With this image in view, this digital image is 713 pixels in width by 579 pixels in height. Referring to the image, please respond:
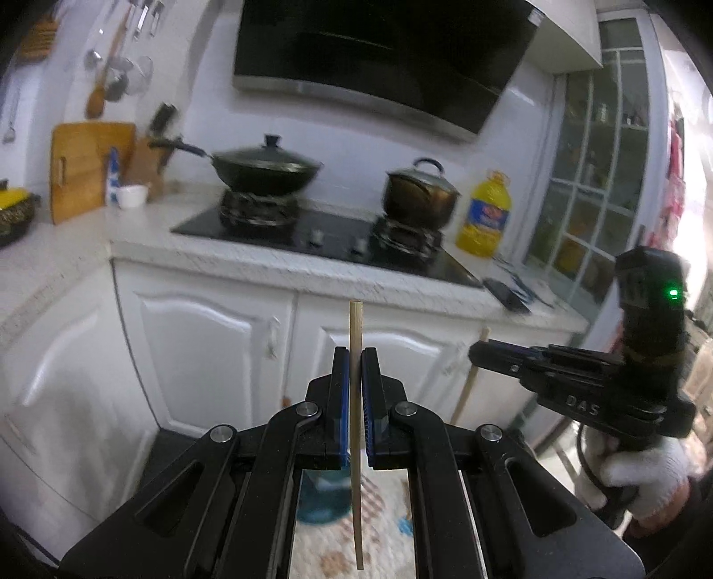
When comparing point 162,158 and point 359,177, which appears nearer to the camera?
point 162,158

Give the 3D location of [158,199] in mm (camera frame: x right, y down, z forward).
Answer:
(-662, -314, 725)

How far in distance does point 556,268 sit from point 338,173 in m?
0.949

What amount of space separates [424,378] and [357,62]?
983 mm

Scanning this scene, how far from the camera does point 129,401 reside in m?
0.546

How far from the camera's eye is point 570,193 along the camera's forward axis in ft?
2.641

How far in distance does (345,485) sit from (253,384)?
42.5 cm

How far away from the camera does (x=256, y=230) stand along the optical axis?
60.7 cm

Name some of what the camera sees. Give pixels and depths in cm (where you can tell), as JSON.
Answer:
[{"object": "pale wooden chopstick", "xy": [357, 503]}, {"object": "teal plastic utensil cup", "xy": [323, 501], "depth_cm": 27.1}, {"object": "quilted tabletop", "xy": [383, 544]}]

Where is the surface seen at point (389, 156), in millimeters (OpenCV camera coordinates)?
(139, -513, 952)

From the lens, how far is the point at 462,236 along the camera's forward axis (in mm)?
1033

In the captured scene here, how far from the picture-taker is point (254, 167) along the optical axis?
0.586 meters

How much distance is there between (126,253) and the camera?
0.426 meters

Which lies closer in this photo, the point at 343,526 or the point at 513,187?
the point at 343,526

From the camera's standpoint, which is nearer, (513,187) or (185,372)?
(185,372)

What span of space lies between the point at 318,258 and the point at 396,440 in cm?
50.8

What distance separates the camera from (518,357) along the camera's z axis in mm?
157

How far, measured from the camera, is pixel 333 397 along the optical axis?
0.086 metres
